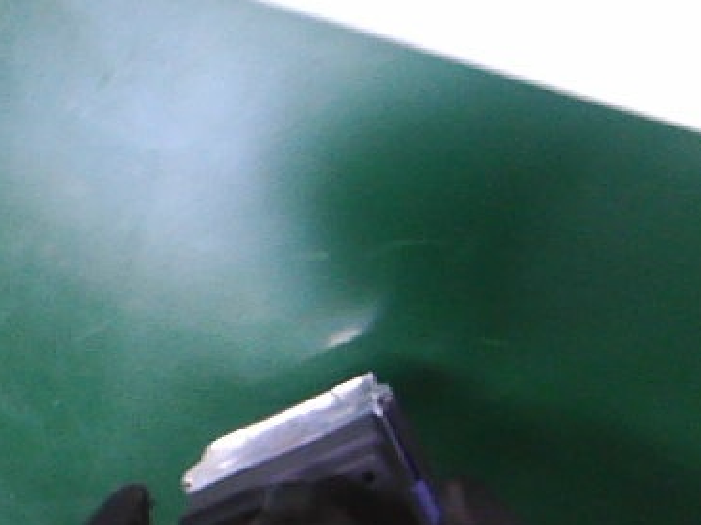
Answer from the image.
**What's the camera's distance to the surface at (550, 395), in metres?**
0.183 m, roughly.

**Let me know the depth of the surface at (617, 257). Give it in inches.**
Estimated at 7.1 in.

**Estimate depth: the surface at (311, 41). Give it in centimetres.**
17.7 cm or so.

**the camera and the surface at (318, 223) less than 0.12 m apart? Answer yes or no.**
no

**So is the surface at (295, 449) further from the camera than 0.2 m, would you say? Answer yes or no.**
no

